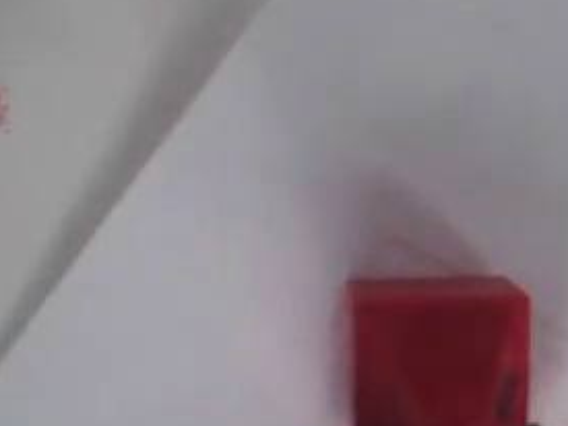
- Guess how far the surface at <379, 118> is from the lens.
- I'd estimate 16.2 cm.
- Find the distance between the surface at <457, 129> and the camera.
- 16.9 cm or so.
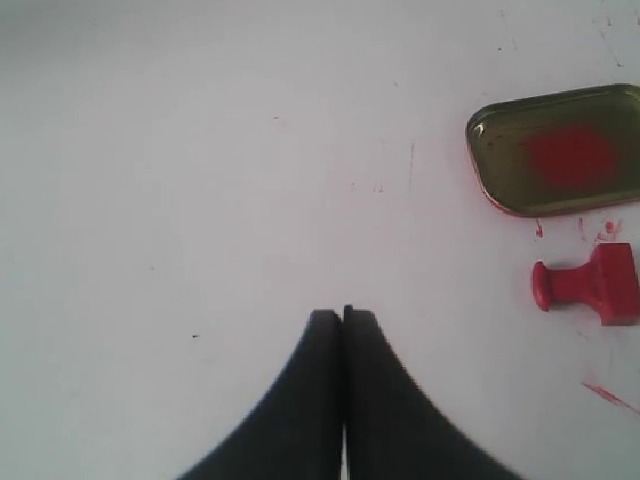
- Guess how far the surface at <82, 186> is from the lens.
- I'd estimate 37.4 cm.
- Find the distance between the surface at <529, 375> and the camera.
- 30.7 cm or so.
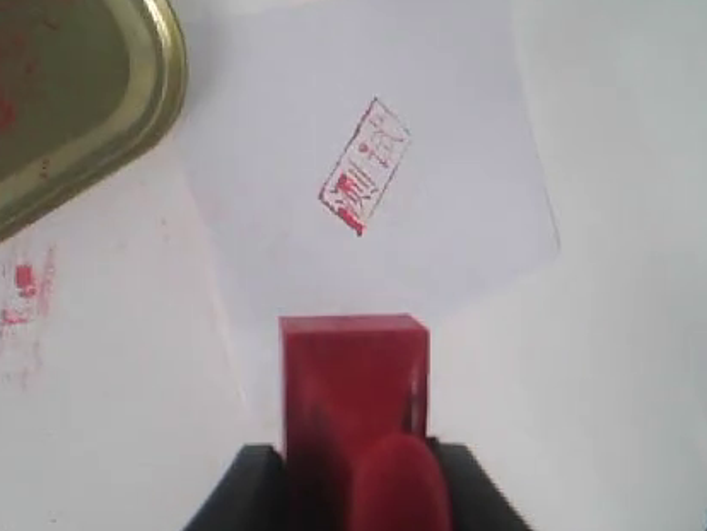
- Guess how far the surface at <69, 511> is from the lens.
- I'd estimate 19.6 cm.
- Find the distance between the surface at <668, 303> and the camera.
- 35.7 cm or so.
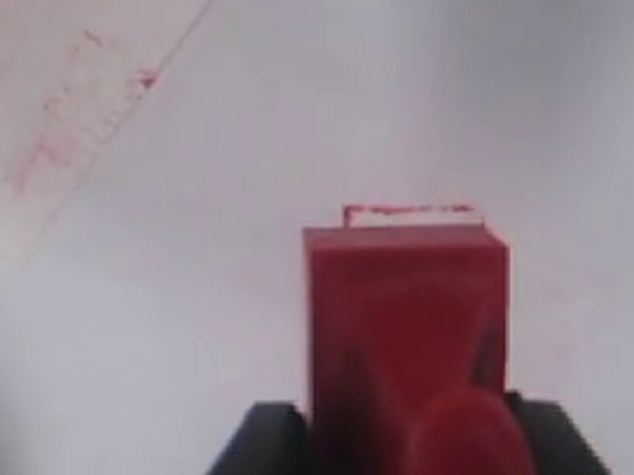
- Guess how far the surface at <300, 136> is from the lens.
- I'd estimate 15.7 cm.
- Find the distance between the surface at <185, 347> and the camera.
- 16.2 cm or so.
